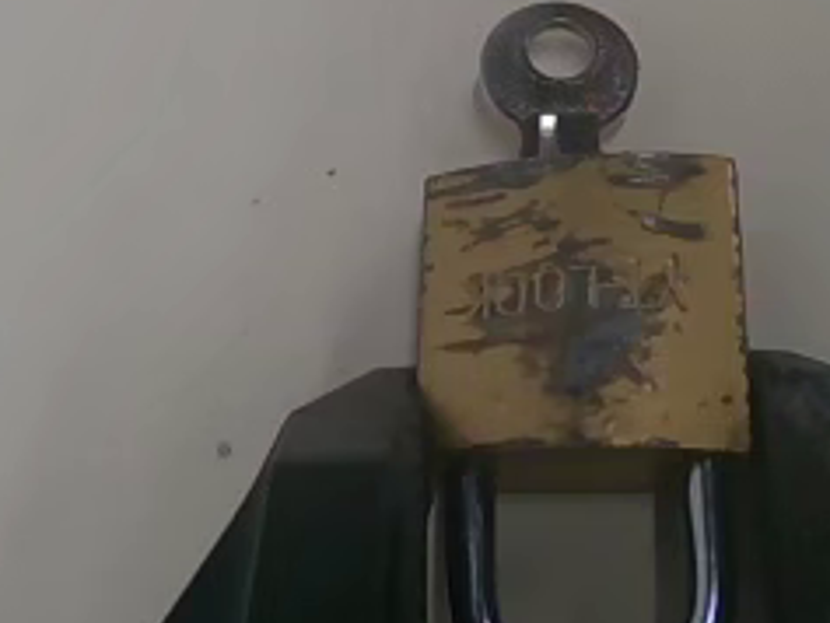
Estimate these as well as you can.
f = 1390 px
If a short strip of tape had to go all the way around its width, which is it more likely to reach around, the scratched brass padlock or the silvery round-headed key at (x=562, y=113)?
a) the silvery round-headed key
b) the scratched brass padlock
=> a) the silvery round-headed key
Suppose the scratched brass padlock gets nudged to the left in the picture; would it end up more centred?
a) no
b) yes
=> b) yes
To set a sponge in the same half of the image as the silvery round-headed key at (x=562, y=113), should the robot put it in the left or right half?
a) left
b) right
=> b) right
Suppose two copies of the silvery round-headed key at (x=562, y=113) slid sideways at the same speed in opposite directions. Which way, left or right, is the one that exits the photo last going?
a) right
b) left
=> b) left
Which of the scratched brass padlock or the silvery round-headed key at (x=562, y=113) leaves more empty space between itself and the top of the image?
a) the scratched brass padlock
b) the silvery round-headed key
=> a) the scratched brass padlock
